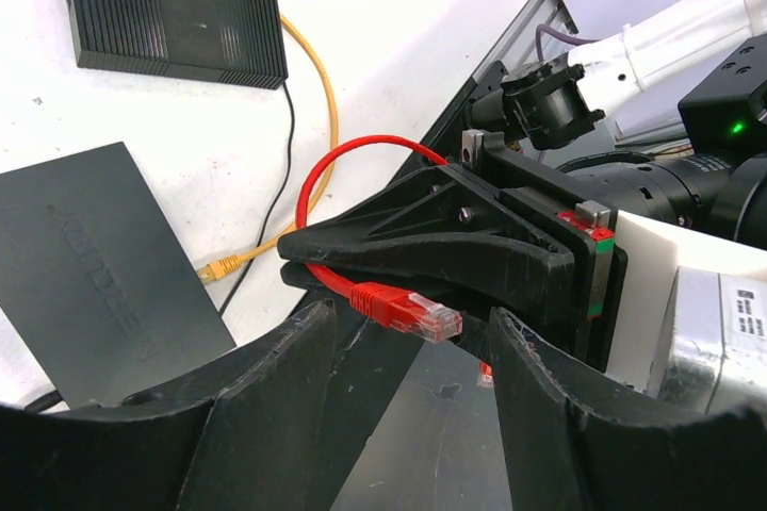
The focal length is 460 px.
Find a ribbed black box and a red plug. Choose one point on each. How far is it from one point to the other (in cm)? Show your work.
Ribbed black box: at (194, 39), depth ≈ 33.0 cm
Red plug: at (398, 308), depth ≈ 14.2 cm
Gap in the image plane ≈ 23.6 cm
Depth gap = 33.0 − 14.2 = 18.8 cm
Distance = √(gap in the image plane² + depth gap²) = √(23.6² + 18.8²) = 30.2 cm
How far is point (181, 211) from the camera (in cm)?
34.1
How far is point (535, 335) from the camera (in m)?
0.11
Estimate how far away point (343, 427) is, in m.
0.41
